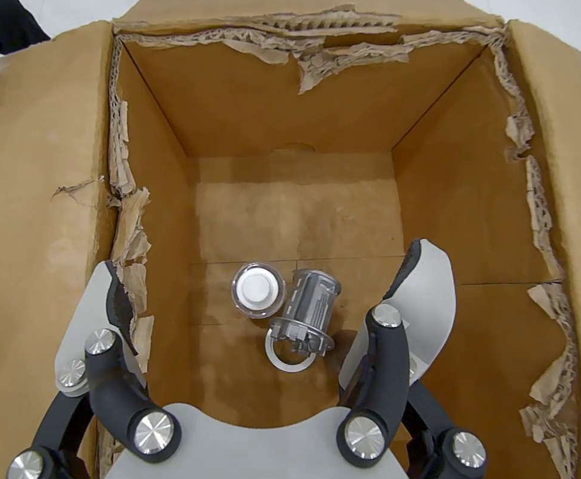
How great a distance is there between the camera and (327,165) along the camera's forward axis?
0.30m

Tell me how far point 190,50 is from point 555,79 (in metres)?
0.22

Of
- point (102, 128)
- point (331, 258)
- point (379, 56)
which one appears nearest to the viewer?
point (102, 128)

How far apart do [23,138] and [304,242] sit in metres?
0.23

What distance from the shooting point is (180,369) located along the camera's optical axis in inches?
9.36

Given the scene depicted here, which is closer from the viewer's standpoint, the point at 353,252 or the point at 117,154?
the point at 117,154

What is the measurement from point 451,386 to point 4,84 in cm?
36.4

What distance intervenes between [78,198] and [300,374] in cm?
23.2

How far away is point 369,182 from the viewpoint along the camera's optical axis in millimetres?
306

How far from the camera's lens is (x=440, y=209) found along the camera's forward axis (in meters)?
0.23

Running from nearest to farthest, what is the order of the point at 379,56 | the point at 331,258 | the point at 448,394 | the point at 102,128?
the point at 102,128 → the point at 379,56 → the point at 448,394 → the point at 331,258

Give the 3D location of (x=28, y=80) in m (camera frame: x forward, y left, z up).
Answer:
(0.144, 0.146, 0.089)

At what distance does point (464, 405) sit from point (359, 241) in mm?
160

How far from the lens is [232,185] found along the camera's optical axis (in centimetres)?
29.7

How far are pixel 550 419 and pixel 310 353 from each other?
168 mm

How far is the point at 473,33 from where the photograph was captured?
16.5 centimetres

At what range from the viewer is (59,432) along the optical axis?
66 millimetres

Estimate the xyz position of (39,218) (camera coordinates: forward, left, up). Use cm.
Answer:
(12.9, 12.2, 1.0)

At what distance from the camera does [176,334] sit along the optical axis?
0.764ft

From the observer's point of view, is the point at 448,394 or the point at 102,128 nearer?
the point at 102,128

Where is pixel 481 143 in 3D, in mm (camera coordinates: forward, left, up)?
(186, -122, 61)

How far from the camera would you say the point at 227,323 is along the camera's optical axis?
276 mm

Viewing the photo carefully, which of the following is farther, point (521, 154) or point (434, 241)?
point (434, 241)
